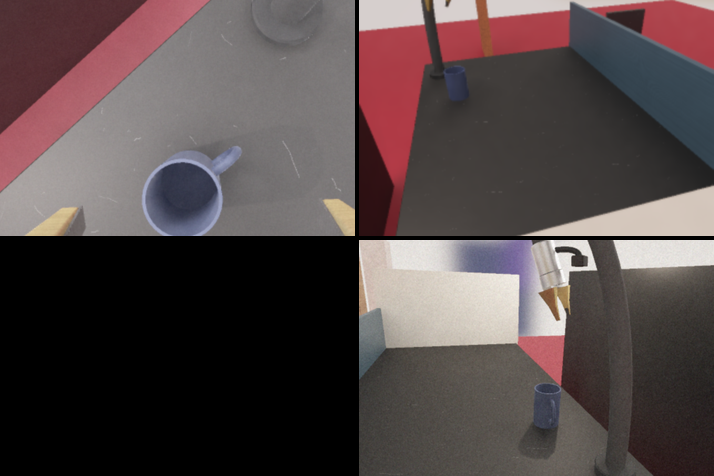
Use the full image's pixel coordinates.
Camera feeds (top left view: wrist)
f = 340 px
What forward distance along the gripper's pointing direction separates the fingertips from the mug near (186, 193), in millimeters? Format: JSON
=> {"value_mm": 272}
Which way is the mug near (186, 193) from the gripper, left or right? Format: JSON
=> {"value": "left"}
